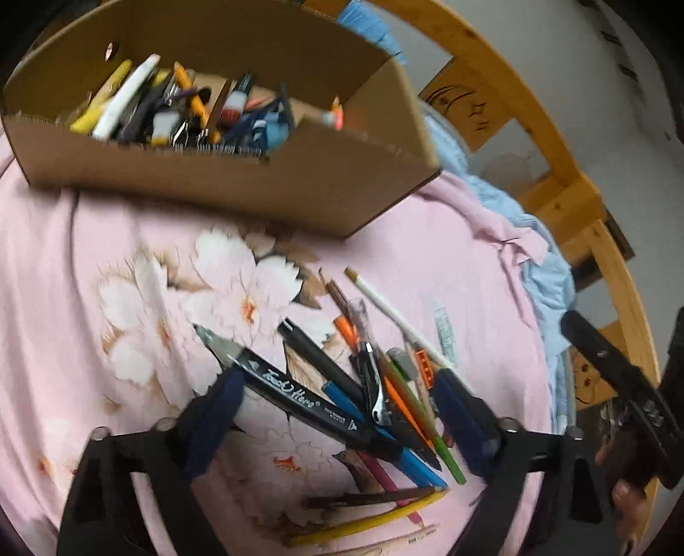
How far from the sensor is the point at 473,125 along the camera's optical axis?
0.271 metres

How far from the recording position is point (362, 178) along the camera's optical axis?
0.134m

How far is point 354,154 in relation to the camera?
11.1cm

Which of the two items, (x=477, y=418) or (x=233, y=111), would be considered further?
(x=233, y=111)

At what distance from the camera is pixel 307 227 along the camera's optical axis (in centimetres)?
18.7

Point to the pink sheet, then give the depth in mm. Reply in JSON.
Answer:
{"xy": [128, 257], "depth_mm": 113}

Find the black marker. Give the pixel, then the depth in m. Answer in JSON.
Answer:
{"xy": [299, 396], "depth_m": 0.129}

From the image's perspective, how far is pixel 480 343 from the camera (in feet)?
0.818

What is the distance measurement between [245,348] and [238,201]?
0.088 meters

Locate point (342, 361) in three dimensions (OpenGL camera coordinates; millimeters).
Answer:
(3, -42, -162)

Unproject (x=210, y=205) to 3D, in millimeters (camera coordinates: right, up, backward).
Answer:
(-82, 58, -148)

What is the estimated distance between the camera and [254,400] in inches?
5.08

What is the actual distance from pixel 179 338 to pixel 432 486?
0.202 m

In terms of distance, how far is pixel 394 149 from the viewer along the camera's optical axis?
109 mm

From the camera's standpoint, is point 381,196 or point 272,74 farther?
point 272,74

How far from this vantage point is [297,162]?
0.380 ft

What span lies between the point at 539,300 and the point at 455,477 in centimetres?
32.5

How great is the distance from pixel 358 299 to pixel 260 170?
4.44 inches

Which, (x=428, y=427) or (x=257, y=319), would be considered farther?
(x=428, y=427)
